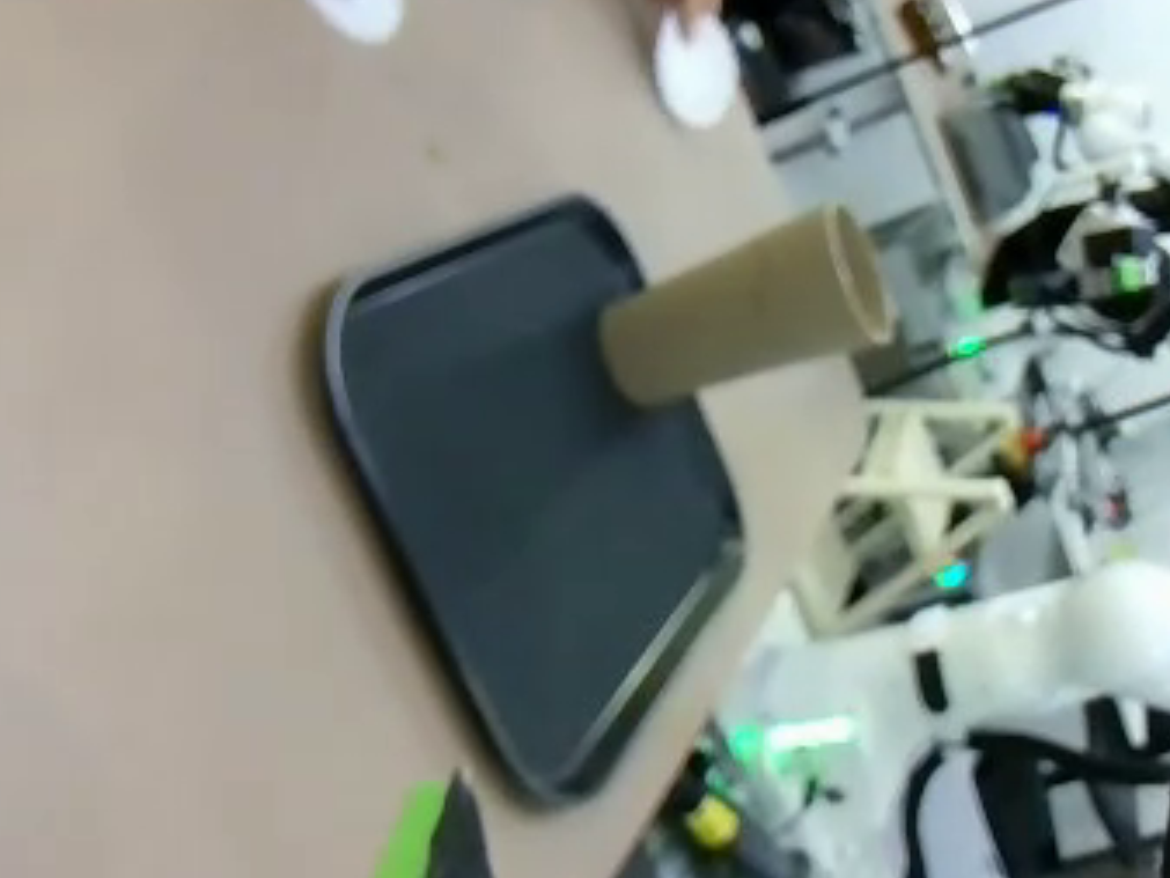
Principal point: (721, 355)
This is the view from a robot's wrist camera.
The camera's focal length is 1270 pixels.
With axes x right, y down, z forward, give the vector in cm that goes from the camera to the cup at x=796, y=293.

4.1, -3.5, 69.8

